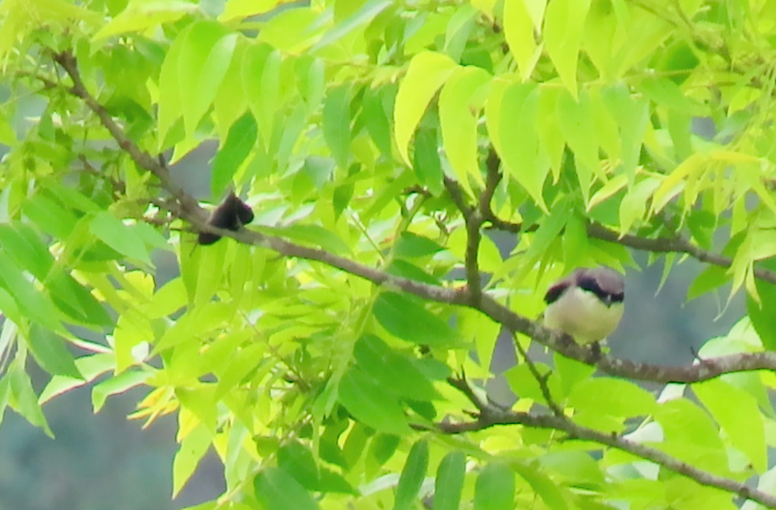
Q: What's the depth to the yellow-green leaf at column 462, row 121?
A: around 101.9 centimeters
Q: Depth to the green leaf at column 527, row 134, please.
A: around 101.5 centimeters
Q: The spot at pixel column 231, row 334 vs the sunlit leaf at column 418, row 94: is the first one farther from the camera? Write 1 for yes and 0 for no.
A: 1
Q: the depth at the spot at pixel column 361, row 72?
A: around 116.0 centimeters
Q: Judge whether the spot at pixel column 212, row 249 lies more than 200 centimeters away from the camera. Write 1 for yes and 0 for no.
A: 0
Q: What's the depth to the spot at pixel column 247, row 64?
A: around 108.2 centimeters
